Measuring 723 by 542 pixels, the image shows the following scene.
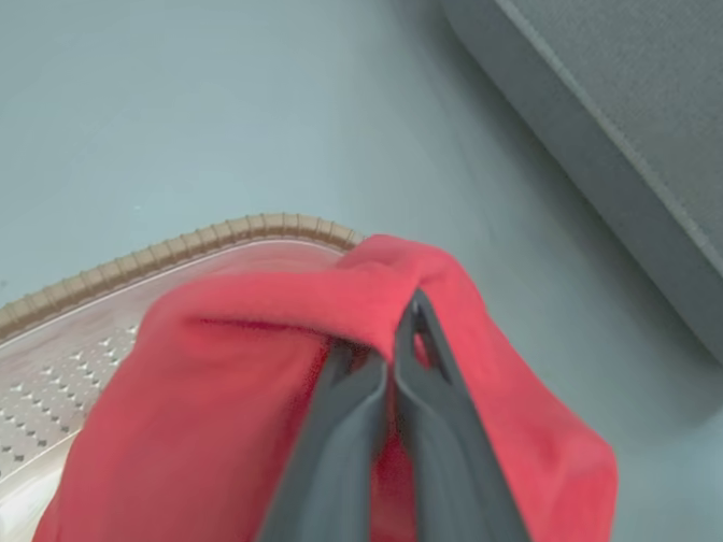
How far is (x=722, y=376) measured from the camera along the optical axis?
1.509 feet

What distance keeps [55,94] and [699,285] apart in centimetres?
49.8

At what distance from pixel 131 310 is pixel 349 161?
9.89 inches

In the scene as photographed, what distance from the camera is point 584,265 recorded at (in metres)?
0.468

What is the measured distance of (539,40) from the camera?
0.377 m

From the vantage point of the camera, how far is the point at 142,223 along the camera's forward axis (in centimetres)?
37.8

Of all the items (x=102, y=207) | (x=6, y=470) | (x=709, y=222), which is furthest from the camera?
(x=102, y=207)

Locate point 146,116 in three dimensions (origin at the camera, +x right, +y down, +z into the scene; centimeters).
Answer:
(-16.2, -11.7, 41.1)

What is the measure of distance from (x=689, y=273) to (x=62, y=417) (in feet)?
1.370

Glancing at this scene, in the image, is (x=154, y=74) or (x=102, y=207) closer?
(x=102, y=207)

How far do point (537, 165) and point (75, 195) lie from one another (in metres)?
0.388

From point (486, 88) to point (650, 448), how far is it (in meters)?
0.363

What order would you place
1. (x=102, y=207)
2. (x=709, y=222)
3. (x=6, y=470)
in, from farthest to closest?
(x=102, y=207), (x=709, y=222), (x=6, y=470)

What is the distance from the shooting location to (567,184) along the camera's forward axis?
49.8 centimetres

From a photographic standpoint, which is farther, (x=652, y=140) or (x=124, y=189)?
(x=124, y=189)

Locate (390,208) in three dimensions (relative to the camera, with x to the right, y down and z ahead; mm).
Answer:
(24, -52, 438)

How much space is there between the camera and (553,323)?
1.430ft

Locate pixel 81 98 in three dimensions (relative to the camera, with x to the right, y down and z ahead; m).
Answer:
(-0.207, -0.128, 0.402)

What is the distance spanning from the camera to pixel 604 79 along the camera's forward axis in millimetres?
351

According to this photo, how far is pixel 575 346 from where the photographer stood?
43.3cm

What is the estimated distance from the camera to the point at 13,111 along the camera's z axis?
0.384 meters

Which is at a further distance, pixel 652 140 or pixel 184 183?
pixel 184 183

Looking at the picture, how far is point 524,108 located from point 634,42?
0.416 feet
